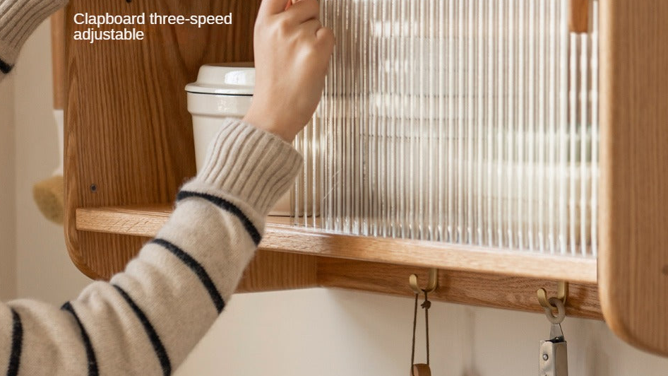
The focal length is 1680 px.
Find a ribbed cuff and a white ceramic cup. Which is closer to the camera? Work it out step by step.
Ribbed cuff: at (251, 165), depth ≈ 140.9 cm
White ceramic cup: at (223, 105), depth ≈ 157.9 cm
Compare the depths: 140.9 < 157.9
Closer: ribbed cuff
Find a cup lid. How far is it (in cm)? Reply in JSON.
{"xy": [224, 79], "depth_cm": 157.8}
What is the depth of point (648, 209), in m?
1.309
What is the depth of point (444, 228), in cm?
143.4
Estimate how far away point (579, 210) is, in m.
1.373
